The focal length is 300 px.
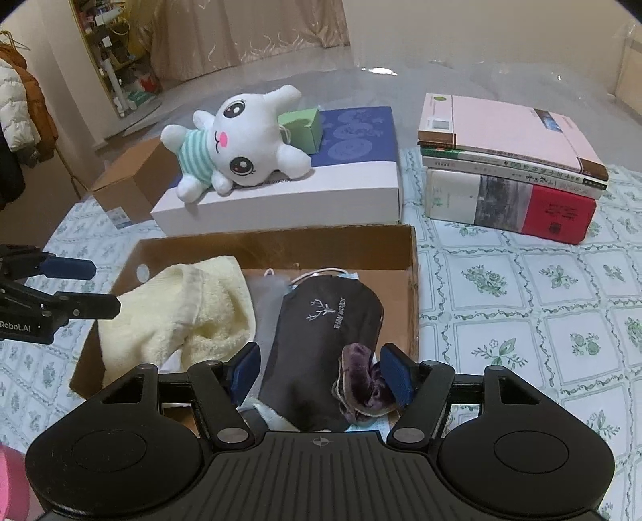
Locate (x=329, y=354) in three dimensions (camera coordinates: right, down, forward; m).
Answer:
(0.007, 0.061, 0.230)

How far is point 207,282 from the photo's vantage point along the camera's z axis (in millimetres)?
243

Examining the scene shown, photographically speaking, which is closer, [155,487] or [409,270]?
[155,487]

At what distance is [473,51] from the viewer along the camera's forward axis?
0.763 m

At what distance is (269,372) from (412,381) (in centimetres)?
15.5

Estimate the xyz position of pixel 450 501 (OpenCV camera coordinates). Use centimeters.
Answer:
(2.2, 3.8, 3.7)

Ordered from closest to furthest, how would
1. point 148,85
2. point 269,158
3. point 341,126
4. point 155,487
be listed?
point 155,487, point 269,158, point 341,126, point 148,85

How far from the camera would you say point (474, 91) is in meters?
0.610

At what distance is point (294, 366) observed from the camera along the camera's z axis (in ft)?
0.738

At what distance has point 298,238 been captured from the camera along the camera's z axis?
298mm

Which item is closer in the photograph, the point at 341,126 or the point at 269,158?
the point at 269,158

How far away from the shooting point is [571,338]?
21.4 cm

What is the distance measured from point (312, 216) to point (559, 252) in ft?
1.027

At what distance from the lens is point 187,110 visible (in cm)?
92.9

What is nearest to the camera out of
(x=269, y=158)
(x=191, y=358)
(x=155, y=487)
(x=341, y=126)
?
(x=155, y=487)

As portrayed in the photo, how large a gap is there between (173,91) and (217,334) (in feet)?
6.470

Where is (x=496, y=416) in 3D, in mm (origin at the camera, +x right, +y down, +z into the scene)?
(43, 34, 58)

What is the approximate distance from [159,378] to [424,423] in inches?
3.00

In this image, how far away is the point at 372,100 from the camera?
62.1 centimetres

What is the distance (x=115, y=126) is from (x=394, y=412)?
1891mm

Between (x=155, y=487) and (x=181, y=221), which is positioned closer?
(x=155, y=487)

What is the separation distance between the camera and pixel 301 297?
0.889 ft

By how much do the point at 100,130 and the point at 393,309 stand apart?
189.4cm
